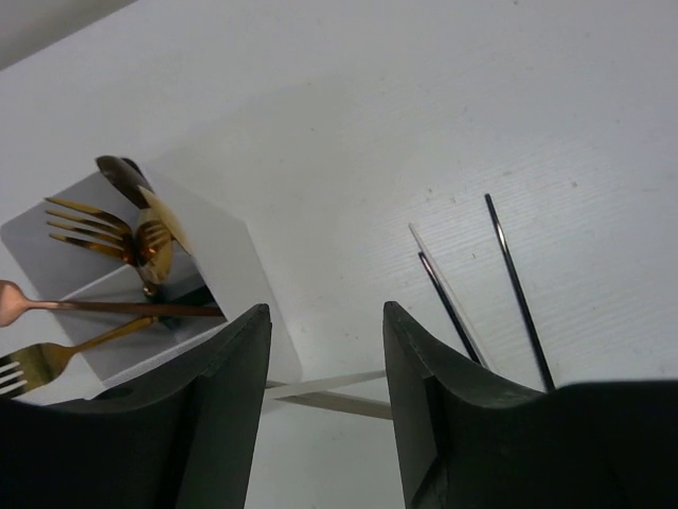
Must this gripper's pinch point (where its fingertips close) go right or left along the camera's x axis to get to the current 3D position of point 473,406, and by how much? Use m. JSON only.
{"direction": "right", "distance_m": 0.022}

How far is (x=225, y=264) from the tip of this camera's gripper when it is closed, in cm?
13.5

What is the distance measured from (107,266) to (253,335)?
0.21 metres

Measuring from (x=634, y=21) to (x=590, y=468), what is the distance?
38.4 cm

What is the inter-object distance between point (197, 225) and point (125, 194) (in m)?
0.05

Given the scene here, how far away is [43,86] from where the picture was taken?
1.336ft

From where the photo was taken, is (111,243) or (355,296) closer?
(111,243)

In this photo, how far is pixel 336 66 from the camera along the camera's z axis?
1.136ft

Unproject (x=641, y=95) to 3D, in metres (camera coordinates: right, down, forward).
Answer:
(0.214, -0.115, 0.295)

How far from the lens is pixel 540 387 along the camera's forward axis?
11.13 inches

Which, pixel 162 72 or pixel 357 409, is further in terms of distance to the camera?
pixel 162 72

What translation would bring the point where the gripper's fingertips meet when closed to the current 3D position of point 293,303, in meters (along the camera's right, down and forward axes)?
(-0.032, 0.017, 0.178)

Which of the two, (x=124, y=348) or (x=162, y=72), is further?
(x=162, y=72)

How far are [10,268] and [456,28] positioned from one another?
0.45 meters

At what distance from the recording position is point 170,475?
64 mm

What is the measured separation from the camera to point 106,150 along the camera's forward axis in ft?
1.26

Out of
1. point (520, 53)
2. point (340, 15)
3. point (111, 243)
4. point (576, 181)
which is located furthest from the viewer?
point (340, 15)

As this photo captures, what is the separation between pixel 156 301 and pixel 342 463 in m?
0.17

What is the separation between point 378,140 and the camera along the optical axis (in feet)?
1.08

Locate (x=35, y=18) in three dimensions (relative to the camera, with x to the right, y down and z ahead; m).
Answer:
(-0.299, -0.234, 0.406)

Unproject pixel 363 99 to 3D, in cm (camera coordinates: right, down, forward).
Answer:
(1.8, -12.8, 33.7)

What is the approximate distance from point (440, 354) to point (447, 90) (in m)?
0.28

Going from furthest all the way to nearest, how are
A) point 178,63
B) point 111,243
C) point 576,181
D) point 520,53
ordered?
point 178,63, point 520,53, point 576,181, point 111,243

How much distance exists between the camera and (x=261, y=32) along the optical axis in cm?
36.5

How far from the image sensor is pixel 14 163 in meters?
0.40

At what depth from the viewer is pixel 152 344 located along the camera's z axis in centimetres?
27.6

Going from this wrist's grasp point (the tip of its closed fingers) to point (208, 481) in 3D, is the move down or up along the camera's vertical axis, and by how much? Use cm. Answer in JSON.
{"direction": "down", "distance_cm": 2.4}
